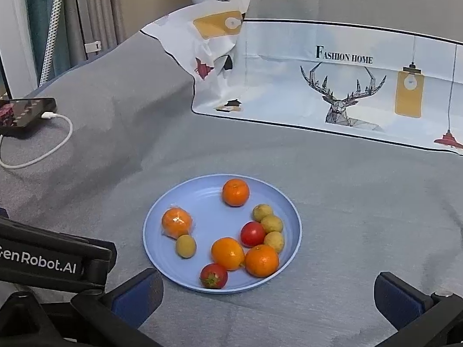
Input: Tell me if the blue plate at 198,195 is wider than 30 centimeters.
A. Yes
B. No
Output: B.
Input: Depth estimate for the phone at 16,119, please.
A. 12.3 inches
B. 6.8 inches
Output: A.
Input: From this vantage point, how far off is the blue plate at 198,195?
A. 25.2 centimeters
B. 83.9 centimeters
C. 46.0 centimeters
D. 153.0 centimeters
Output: C.
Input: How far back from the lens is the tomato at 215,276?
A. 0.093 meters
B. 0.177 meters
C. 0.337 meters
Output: C.
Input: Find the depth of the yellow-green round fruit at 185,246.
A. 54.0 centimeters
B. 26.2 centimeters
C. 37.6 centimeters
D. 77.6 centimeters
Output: C.
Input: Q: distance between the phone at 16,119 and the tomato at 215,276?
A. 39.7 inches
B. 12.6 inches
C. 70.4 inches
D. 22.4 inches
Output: B.
